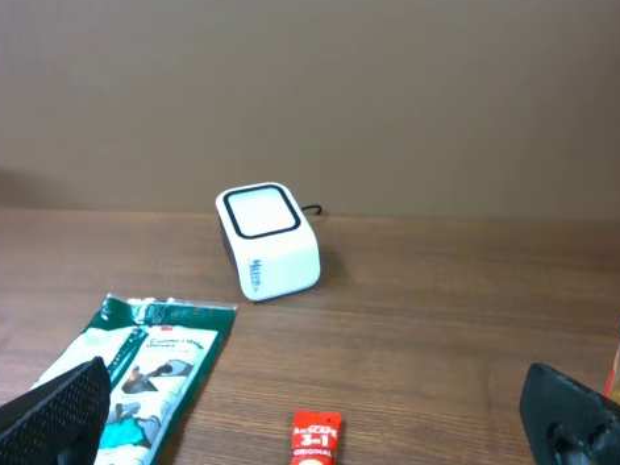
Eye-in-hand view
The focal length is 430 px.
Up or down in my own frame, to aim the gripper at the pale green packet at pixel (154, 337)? down
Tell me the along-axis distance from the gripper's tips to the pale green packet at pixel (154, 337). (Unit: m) roughly 0.235m
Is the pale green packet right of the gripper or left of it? left
